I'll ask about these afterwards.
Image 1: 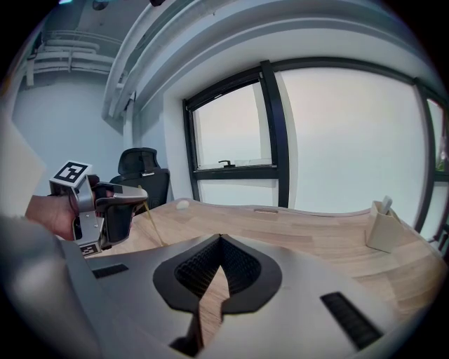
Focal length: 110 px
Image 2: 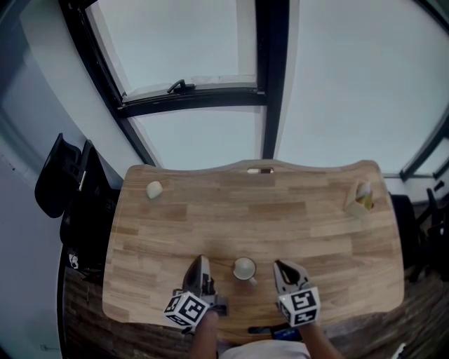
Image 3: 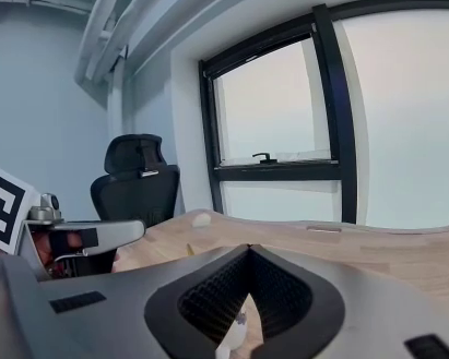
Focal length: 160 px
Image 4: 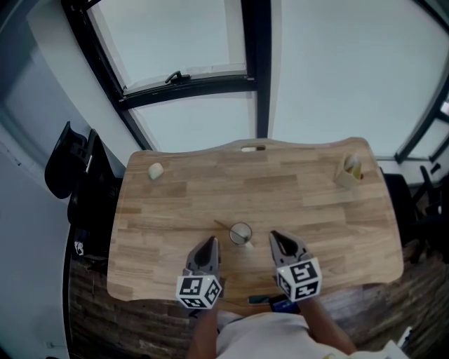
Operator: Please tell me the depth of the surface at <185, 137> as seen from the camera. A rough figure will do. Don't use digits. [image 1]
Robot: one hundred three centimetres
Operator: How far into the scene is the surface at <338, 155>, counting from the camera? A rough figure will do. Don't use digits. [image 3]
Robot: sixty-four centimetres
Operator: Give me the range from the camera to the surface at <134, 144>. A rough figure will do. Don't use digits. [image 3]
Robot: seventy-three centimetres
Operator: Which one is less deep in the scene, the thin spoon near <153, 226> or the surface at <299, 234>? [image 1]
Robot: the surface at <299, 234>
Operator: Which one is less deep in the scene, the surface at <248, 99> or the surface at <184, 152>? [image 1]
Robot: the surface at <248, 99>
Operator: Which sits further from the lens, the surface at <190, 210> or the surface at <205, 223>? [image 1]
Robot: the surface at <190, 210>
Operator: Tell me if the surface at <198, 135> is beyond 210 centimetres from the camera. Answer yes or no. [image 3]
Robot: no
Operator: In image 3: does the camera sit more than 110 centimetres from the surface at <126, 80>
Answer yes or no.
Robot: yes
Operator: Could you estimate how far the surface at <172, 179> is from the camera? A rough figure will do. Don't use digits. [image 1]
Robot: ninety-one centimetres
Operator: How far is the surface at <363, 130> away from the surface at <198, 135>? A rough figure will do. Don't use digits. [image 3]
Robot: ninety-eight centimetres
